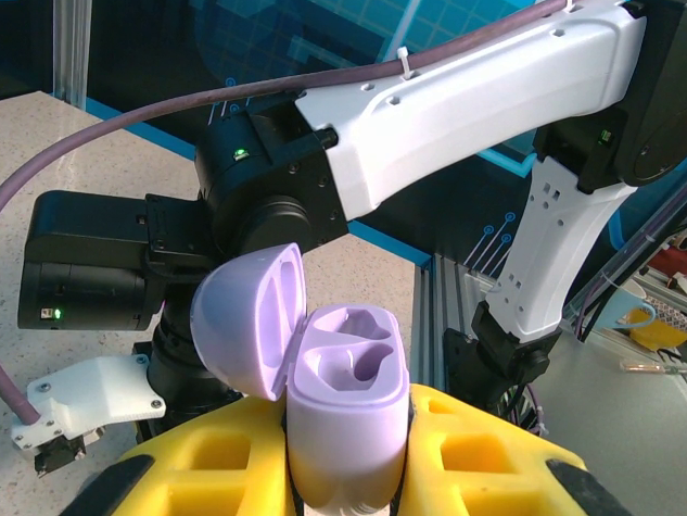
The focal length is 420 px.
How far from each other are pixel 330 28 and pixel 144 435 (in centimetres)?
60.9

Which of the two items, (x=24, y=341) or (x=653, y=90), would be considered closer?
(x=653, y=90)

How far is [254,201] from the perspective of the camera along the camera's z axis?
0.194m

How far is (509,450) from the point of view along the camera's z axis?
6.4cm

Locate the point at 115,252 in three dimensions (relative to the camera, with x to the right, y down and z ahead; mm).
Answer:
(-108, -3, 199)

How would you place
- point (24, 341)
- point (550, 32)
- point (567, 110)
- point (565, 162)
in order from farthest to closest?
point (24, 341)
point (565, 162)
point (567, 110)
point (550, 32)

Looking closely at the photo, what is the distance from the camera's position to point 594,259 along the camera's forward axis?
0.752 metres

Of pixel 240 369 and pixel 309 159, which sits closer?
pixel 240 369

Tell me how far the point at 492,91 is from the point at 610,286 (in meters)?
0.676

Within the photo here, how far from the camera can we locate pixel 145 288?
213mm

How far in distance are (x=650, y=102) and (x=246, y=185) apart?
226 millimetres

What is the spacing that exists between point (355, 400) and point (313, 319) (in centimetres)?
2.8

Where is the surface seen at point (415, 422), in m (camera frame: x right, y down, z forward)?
(0.012, 0.028, 0.072)

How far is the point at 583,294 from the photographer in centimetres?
78.0

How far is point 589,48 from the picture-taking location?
0.216 m

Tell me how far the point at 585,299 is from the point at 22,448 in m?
0.827

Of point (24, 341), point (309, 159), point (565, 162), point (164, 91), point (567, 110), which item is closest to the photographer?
point (309, 159)

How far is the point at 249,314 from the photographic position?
0.225ft

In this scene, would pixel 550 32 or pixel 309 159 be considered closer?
pixel 309 159

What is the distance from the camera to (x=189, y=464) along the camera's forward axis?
6.4 cm

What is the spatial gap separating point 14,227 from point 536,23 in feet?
1.748

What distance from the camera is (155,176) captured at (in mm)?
643

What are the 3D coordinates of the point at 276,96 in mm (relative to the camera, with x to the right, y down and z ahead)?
(-37, -88, 230)
